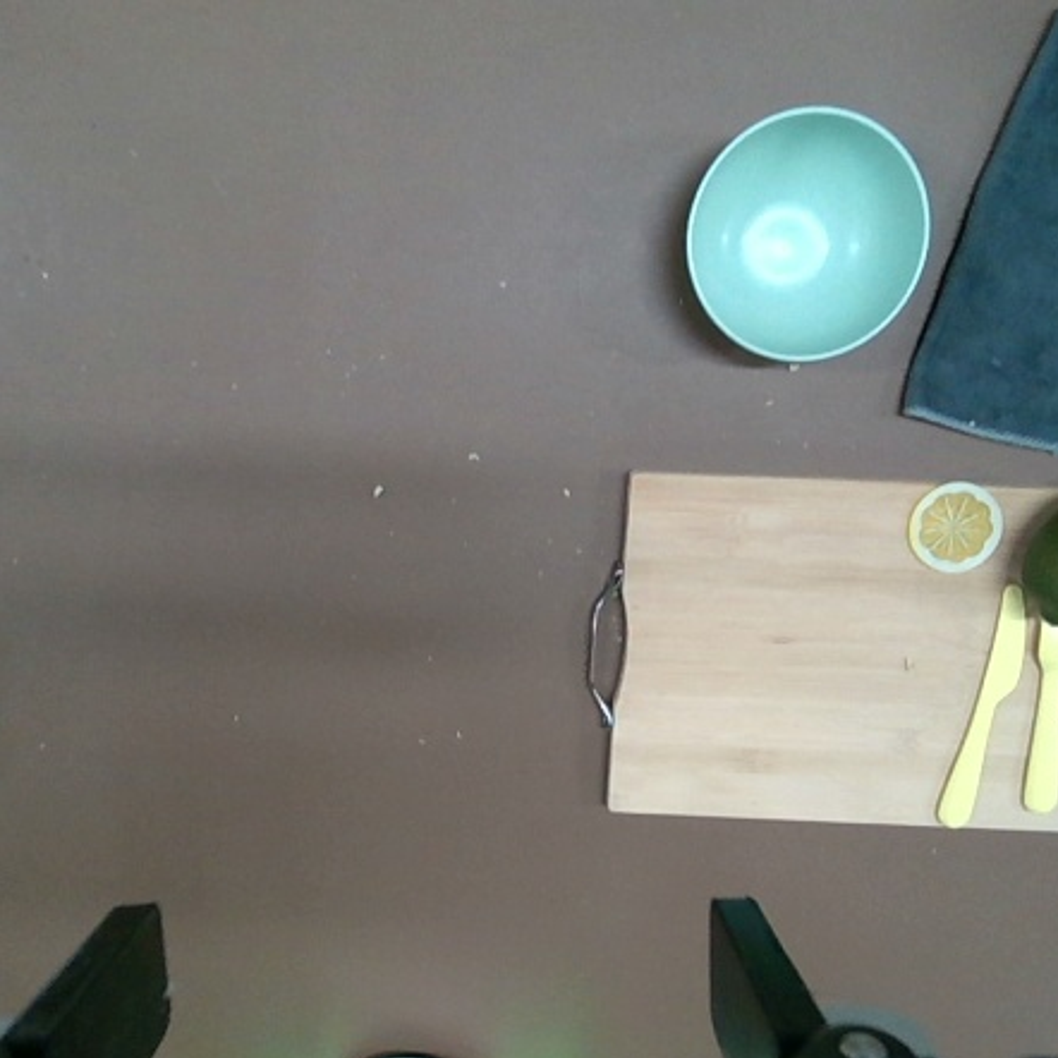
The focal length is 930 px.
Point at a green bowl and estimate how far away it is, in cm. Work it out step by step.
Location: (812, 216)
Edges: (809, 108), (809, 360)
Size in the image = 360 - 108 = 252 px
Actual size ≈ 13.4 cm
Distance = focal length × actual size / size in the image = 930 × 13.4 / 252 = 49.5 cm
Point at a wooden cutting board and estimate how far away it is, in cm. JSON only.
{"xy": [800, 671], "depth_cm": 61.2}
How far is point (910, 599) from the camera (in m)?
0.597
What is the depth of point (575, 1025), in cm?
69.8
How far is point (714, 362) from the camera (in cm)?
57.7
